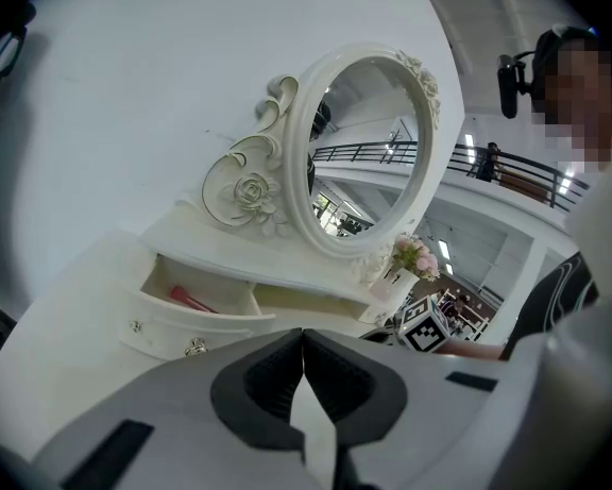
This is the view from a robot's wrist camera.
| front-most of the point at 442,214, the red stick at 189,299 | the red stick at 189,299 |
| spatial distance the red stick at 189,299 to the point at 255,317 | 117 millimeters |
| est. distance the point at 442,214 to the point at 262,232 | 3601 millimeters |
